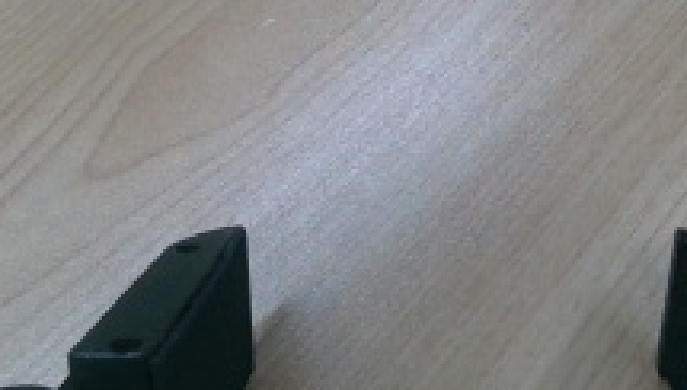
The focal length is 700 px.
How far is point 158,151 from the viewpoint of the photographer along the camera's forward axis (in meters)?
0.125

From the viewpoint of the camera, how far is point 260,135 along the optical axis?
0.409 feet

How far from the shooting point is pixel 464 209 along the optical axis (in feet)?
0.379

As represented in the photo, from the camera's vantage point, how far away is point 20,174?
0.124 meters

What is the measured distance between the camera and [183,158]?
0.124 meters

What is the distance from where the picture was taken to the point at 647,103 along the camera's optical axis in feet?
0.401

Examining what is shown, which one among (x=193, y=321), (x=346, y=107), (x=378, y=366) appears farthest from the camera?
(x=346, y=107)

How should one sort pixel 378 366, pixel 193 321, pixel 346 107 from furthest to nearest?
pixel 346 107 → pixel 378 366 → pixel 193 321

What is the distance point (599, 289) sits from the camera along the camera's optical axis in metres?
0.108

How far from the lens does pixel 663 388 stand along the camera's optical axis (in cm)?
10.0

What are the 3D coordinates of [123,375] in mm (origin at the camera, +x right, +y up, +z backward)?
(-20, -17, -64)

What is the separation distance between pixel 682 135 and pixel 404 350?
0.205 ft

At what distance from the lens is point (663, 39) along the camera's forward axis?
12.8 cm

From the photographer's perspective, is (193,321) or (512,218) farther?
(512,218)

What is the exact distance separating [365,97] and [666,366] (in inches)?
2.67

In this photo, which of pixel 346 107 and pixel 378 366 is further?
pixel 346 107

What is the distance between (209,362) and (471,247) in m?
0.051

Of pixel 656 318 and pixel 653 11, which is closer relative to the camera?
pixel 656 318

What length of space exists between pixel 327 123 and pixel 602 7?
2.29 inches

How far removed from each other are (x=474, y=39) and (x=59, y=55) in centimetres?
7.8

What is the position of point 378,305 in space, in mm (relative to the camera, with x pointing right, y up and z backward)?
(6, -18, -109)

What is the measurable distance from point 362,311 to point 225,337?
0.032m

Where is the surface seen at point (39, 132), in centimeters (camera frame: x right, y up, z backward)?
(-5.4, 1.1, -12.8)
